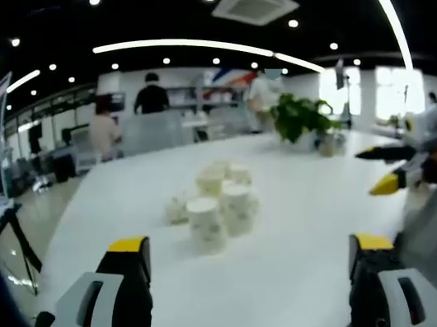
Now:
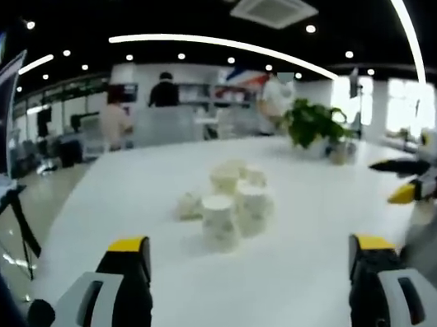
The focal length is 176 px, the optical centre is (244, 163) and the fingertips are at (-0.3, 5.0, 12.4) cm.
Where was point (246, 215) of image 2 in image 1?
[231, 215]
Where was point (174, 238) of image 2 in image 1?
[165, 242]
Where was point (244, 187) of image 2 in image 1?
[229, 187]
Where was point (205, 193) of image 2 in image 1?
[191, 197]
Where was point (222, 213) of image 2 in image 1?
[207, 215]
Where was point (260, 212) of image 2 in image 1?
[245, 212]
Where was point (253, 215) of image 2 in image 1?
[239, 215]
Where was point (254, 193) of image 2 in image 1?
[238, 192]
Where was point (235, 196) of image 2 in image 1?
[219, 197]
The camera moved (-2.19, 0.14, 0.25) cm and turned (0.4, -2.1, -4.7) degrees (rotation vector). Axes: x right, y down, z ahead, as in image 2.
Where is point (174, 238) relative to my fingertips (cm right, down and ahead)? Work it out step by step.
Match in image 1: (165, 242)
Lens distortion: too large to triangulate
Estimated depth ≈ 28.7 cm
Right of the camera ≈ -13.1 cm
Down from the camera ≈ 13.9 cm
From the fingertips = (right, down, depth) − fingertips = (-13.1, 13.9, 28.7) − (-0.3, 5.0, 12.4) = (-12.8, 8.9, 16.3) cm
Would closing now pinch that exact spot? no
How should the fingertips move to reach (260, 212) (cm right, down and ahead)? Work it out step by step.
Match in image 1: (245, 212)
Lens distortion: small
Corrected for the turn = (245, 212) rotated by (-0.4, 2.1, 4.7) degrees = (247, 214)
Parallax in x = 247 − 260 = -13 px
Pixels from centre = 247 − 244 = 3 px
Depth = (focal length × move right − pixels from centre × move ahead) ÷ parallax = (176 × (-2.19) − 3 × 0.25) ÷ (-13) = (-385.44 − 0.75) ÷ (-13) = -386.19 ÷ (-13) = 29.7 cm
Right of the camera ≈ 2.6 cm
Down from the camera ≈ 8.6 cm
From the fingertips = (right, down, depth) − fingertips = (2.6, 8.6, 29.7) − (-0.3, 5.0, 12.4) = (2.9, 3.6, 17.3) cm
Would closing now pinch that exact spot? no
